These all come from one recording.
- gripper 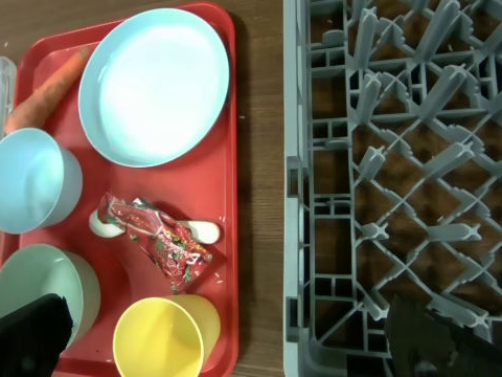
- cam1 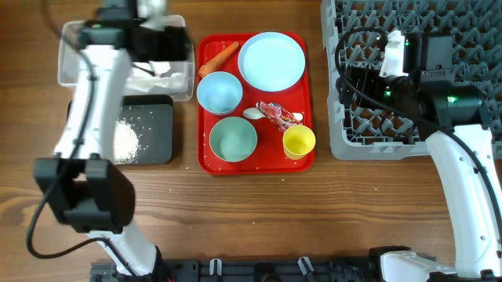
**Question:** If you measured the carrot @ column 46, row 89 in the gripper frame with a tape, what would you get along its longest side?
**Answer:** 12.1 centimetres

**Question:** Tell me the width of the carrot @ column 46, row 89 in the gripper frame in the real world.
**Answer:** 2.9 centimetres

